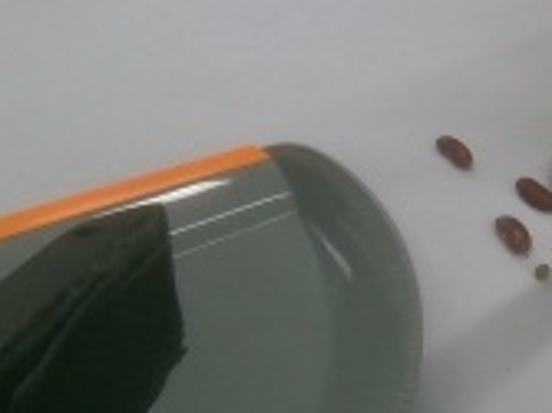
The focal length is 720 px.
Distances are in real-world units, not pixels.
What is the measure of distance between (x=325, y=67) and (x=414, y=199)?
3.69 inches

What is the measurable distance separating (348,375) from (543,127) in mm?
148

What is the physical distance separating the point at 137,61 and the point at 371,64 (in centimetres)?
9.9

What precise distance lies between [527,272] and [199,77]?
15.9 cm

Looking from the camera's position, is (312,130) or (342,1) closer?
(312,130)

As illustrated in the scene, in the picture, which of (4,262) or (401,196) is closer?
(4,262)

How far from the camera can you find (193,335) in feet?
0.66

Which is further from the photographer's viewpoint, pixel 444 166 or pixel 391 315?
pixel 444 166

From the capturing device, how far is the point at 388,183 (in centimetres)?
25.4

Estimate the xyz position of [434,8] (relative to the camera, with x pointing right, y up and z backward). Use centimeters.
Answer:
(8.2, 10.3, -36.1)

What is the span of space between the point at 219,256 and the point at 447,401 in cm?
8.1

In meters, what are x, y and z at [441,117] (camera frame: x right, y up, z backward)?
(0.067, 0.036, -0.285)

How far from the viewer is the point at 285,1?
0.36 meters

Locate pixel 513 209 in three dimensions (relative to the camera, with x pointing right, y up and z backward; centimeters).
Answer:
(8.3, -0.1, -24.1)

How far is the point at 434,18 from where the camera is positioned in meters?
0.35

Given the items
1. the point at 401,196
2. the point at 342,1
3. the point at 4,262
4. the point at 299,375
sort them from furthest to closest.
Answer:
the point at 342,1, the point at 401,196, the point at 4,262, the point at 299,375

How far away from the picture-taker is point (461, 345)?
19.7 cm

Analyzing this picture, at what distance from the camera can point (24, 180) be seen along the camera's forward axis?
10.05 inches

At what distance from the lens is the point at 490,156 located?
26.5cm

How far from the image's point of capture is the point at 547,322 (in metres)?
0.20

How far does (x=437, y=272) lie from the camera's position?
0.22 metres

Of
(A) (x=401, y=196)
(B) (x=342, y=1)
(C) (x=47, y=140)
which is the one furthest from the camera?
(B) (x=342, y=1)
